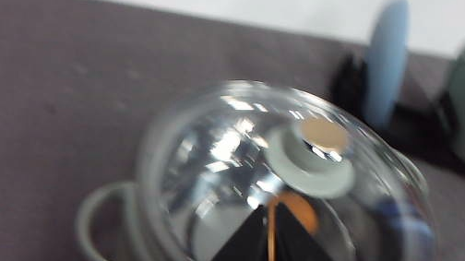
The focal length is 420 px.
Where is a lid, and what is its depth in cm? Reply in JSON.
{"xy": [237, 145], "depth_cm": 42.3}
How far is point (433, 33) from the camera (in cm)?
99.1
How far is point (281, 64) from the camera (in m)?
0.757
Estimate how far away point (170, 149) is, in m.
0.335
